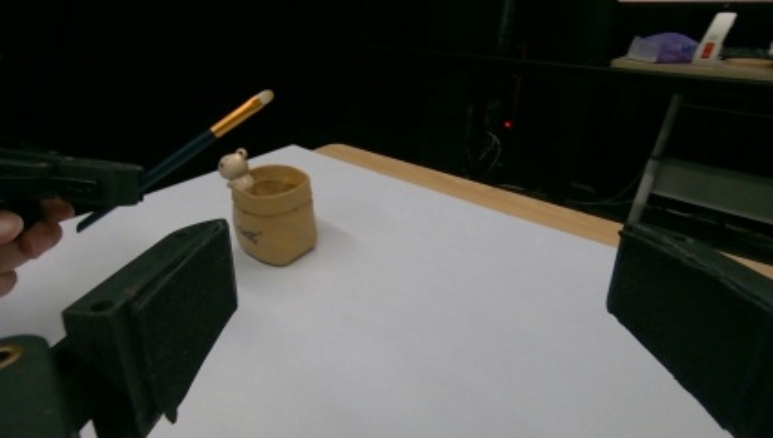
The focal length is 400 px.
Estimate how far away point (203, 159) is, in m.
1.134
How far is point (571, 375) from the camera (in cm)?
26.8
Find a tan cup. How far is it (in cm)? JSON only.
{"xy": [274, 223], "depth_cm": 36.0}
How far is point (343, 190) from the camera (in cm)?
53.2
